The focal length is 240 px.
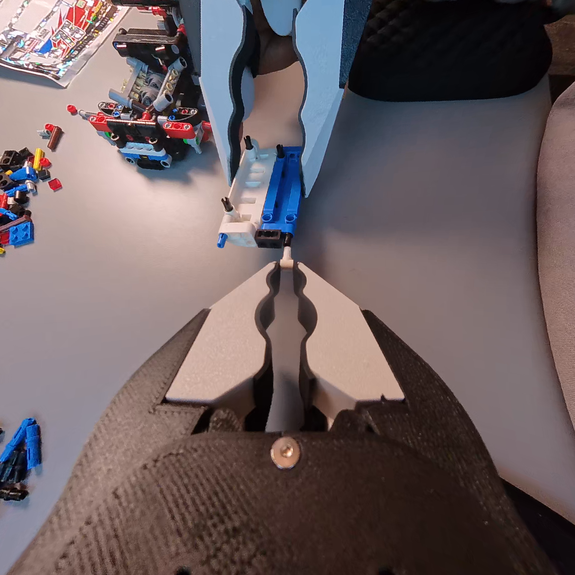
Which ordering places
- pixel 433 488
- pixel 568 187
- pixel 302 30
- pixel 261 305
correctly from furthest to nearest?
pixel 568 187 > pixel 302 30 > pixel 261 305 > pixel 433 488

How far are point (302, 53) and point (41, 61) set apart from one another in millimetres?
310

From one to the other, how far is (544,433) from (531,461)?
18 millimetres

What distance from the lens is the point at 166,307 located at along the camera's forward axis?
17.5cm

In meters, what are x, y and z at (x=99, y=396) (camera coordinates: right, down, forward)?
(-0.123, 0.071, 0.158)

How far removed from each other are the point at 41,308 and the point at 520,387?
329 millimetres

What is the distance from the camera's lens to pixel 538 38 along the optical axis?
21.0 centimetres

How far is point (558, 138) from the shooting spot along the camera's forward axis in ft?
0.582

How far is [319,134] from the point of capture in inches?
5.89

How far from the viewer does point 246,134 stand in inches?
8.68

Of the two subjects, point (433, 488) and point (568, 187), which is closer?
point (433, 488)

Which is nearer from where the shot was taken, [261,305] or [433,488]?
[433,488]

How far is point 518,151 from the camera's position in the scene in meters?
0.200

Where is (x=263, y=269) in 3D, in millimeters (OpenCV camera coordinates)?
(-12, -9, 122)

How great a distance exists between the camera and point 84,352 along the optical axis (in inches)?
6.57

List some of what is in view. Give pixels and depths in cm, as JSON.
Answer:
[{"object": "black pin", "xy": [287, 239], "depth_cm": 15.4}, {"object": "instruction booklet", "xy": [46, 37], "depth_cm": 26.2}, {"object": "black cushion", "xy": [451, 46], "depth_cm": 21.1}]

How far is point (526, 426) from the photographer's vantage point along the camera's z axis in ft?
0.464
